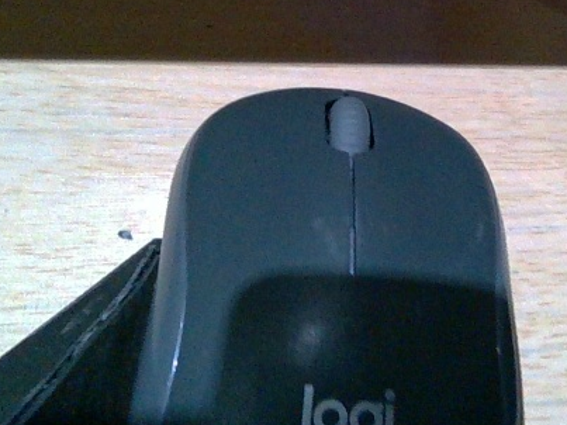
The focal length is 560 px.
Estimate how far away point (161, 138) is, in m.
0.12
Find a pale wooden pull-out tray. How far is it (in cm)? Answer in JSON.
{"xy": [24, 145], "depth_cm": 11.3}
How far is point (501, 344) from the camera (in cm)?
7.9
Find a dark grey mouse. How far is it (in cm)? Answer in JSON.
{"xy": [334, 273], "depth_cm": 8.0}
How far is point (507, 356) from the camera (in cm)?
7.9
